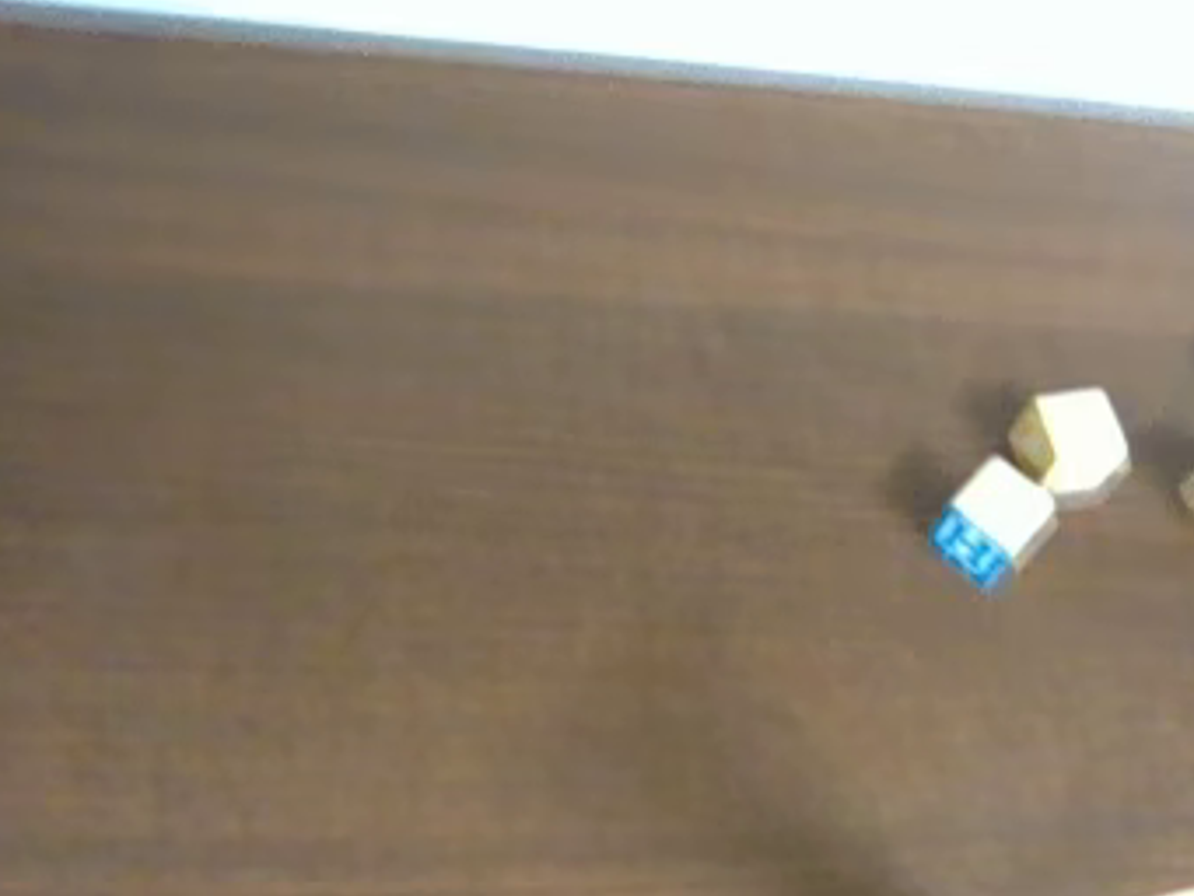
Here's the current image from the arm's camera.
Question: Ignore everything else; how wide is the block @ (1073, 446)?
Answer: The width of the block @ (1073, 446) is 0.041 m.

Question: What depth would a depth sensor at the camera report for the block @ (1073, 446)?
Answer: The camera's distance to the block @ (1073, 446) comes out to 0.450 m.

